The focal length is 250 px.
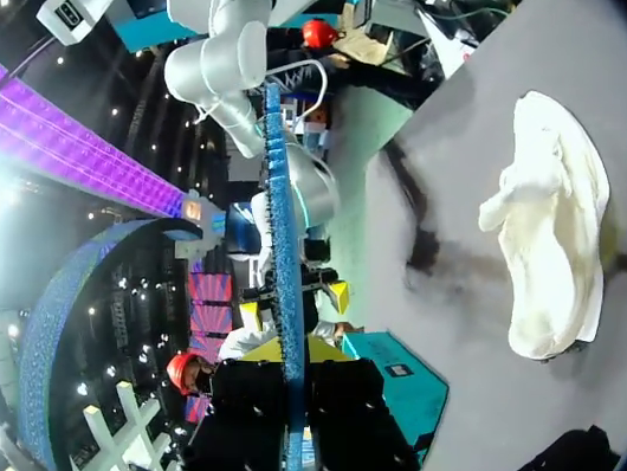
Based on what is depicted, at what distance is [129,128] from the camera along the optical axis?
3.771 m

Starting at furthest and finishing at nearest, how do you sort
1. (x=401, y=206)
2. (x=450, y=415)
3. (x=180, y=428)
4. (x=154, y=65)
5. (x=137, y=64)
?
(x=180, y=428) > (x=154, y=65) > (x=137, y=64) > (x=401, y=206) > (x=450, y=415)

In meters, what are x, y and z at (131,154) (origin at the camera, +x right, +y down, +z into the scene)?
(-3.728, -1.721, 3.978)

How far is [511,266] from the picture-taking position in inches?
7.42

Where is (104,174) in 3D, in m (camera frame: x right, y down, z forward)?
(-3.646, -1.120, 3.161)

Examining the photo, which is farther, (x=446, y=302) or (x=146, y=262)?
(x=146, y=262)

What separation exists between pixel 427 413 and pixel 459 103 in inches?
23.74

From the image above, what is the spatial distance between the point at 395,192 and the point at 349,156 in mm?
3395

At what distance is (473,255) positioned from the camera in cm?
36.4

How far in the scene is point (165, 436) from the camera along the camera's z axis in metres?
3.859

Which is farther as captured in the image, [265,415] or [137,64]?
[137,64]

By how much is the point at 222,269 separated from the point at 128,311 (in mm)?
2857

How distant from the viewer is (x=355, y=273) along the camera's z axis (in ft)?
12.020

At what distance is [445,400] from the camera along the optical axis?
36.9 cm

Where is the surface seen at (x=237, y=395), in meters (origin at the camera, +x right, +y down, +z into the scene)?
(-0.024, 0.051, 0.065)

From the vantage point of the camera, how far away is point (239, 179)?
6.333 metres

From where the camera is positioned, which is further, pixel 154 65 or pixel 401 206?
pixel 154 65

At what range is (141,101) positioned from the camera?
392.2 centimetres

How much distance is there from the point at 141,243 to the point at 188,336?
309.0cm

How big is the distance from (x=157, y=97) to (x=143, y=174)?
203.2 cm

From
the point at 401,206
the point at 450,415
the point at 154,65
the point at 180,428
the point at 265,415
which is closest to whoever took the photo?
the point at 265,415

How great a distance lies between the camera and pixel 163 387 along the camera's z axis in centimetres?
451.4

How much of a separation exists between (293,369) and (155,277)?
20.402 ft
